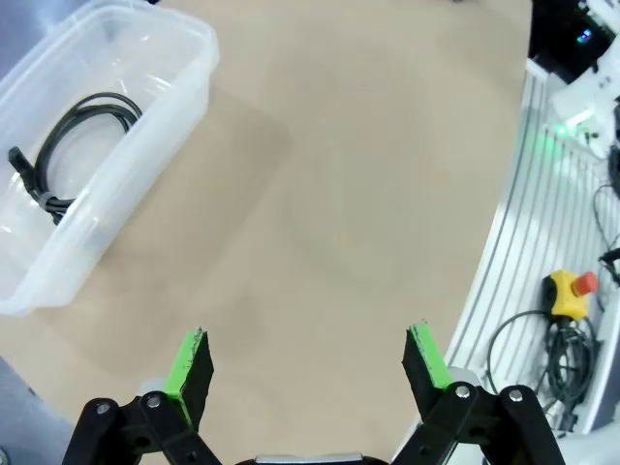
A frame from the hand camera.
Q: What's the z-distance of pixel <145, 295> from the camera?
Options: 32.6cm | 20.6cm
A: 32.6cm
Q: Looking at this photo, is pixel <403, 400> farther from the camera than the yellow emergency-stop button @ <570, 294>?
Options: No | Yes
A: No
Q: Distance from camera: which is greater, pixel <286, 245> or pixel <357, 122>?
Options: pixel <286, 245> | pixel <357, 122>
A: pixel <357, 122>
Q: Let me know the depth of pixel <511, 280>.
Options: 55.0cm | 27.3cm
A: 55.0cm
